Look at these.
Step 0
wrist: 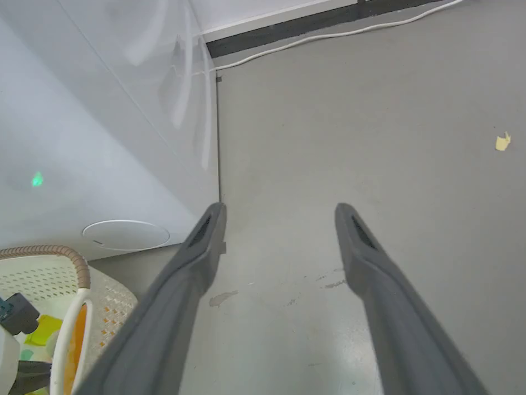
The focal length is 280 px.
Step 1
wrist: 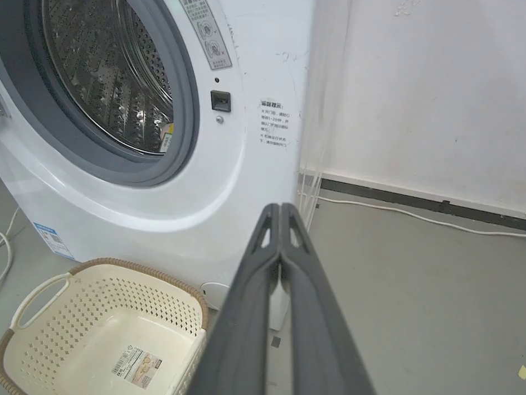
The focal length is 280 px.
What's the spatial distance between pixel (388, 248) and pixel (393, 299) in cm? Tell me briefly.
Around 16.0 centimeters.
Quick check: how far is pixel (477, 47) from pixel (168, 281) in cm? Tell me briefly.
~82.8 centimeters
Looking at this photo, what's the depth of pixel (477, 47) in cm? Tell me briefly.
Maybe 57.6 centimeters.
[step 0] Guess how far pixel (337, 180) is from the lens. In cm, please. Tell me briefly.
Approximately 47.5 centimeters.
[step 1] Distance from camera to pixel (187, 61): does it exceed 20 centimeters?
Yes
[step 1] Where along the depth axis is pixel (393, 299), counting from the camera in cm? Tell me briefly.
Maybe 63.6 centimeters.
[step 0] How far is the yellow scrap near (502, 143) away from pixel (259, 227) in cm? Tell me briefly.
Straight line: 44.2 centimeters.
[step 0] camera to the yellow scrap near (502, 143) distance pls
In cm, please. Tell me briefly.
43.8 centimeters or so.
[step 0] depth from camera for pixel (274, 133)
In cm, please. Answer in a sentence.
I'd say 56.1 centimeters.
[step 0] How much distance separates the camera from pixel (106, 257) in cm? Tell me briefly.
Close to 49.4 centimeters.
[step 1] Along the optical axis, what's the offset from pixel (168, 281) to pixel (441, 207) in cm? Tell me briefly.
32.0 centimeters behind.
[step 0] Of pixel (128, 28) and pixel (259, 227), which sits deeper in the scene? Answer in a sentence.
Pixel (259, 227) is the more distant one.
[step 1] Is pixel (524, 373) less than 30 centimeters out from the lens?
No
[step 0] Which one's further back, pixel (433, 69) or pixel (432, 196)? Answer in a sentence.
The farther one is pixel (433, 69).
